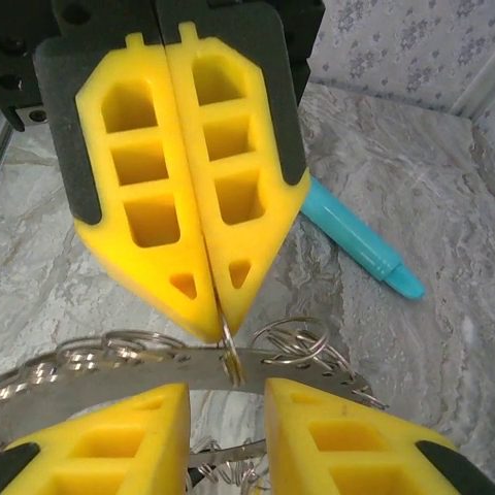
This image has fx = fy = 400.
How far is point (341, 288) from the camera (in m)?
0.381
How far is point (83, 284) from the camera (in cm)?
31.1
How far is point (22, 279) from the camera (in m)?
0.300
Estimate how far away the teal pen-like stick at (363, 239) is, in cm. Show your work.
Actual size ≈ 3.2 cm
Opposite edges: (350, 255), (372, 230)
Size in pixels = √((372 - 350)² + (255 - 230)²) = 33 px
Depth = focal length × actual size / size in pixels = 400 × 3.2 / 33 = 38.8 cm
